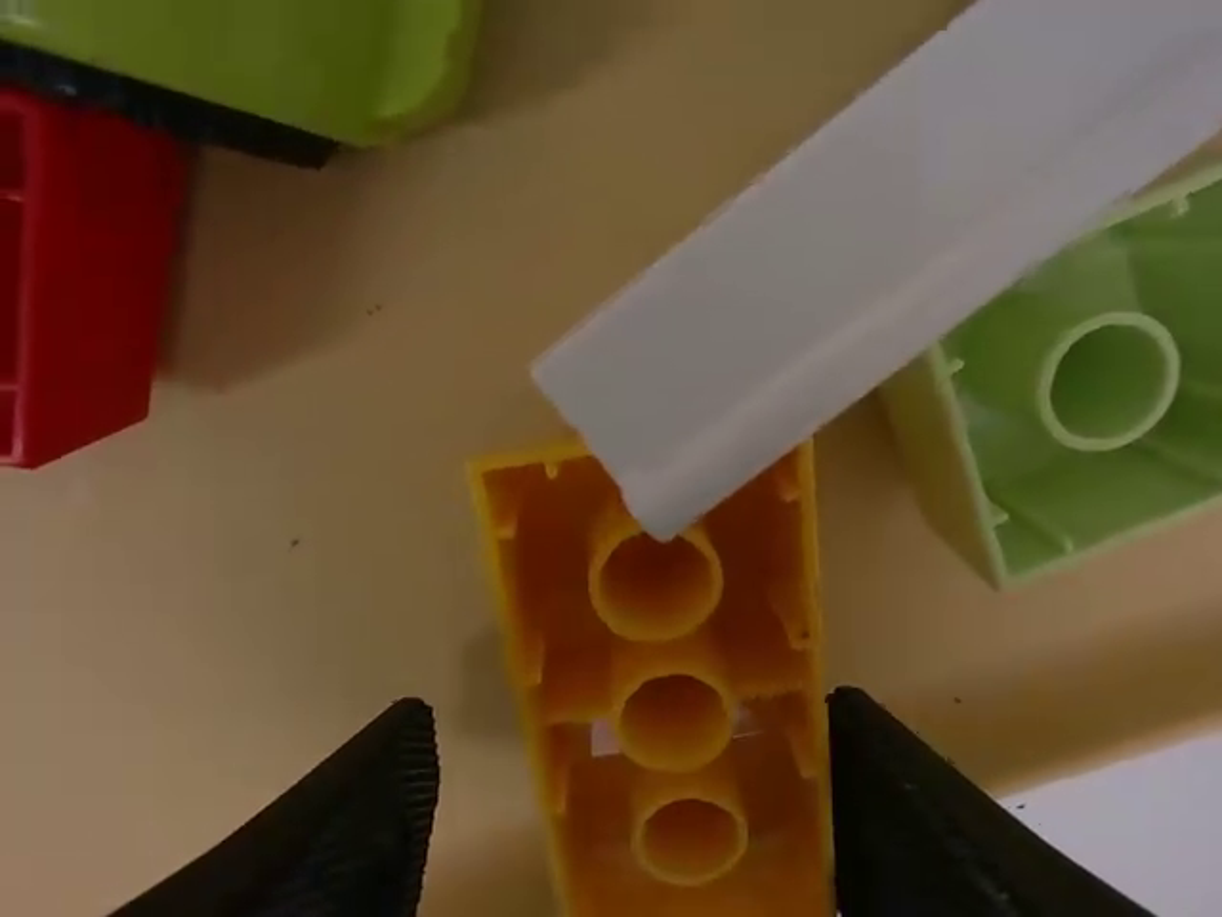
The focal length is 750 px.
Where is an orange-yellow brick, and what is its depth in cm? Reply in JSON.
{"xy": [673, 726], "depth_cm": 8.3}
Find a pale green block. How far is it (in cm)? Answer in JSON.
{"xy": [1127, 409], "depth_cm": 7.3}
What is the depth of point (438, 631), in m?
0.101
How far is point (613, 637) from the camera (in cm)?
8.5
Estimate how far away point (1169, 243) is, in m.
0.074
